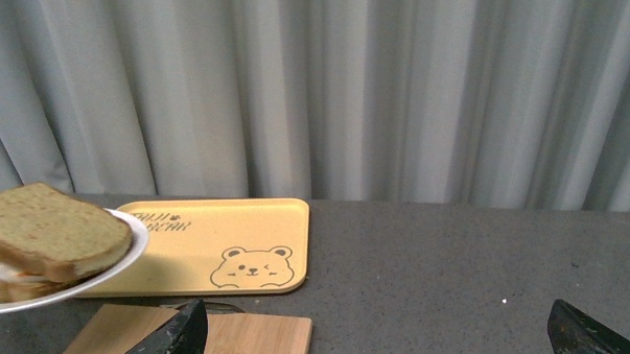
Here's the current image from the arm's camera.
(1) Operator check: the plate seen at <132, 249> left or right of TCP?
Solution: Left
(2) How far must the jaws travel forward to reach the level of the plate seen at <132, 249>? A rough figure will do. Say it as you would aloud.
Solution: Twenty-eight centimetres
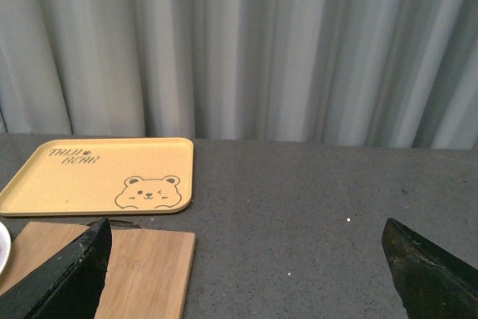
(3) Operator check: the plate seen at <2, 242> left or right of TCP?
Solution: Left
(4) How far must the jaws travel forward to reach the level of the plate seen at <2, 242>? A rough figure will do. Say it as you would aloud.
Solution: Twenty-four centimetres
